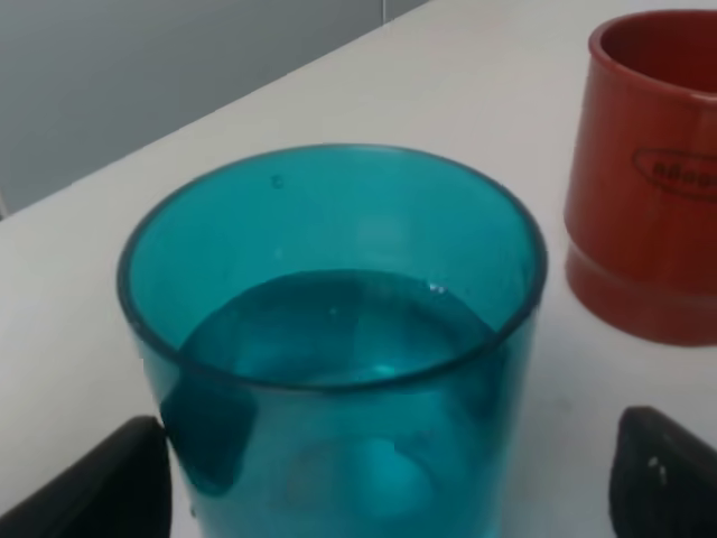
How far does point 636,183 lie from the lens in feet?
0.693

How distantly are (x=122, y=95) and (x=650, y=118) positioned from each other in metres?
0.382

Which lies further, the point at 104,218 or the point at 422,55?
the point at 422,55

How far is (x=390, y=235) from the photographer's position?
170mm

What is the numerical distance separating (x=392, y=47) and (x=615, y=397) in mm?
353

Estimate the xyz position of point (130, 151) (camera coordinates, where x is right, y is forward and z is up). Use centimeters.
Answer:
(-16.5, 49.9, 8.3)

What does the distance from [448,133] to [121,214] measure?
17.9cm

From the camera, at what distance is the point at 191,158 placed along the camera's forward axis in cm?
36.2

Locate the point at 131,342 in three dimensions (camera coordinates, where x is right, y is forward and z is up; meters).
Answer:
(-0.080, 0.242, -0.027)

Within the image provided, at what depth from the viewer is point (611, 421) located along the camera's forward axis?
0.210m

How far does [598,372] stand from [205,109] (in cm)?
39.8

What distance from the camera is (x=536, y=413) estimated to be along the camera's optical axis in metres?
0.213

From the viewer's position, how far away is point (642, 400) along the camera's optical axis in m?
0.217

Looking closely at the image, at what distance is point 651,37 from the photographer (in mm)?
250

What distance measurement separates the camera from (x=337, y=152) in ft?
0.513

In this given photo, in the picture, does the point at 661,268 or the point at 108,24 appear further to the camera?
the point at 108,24
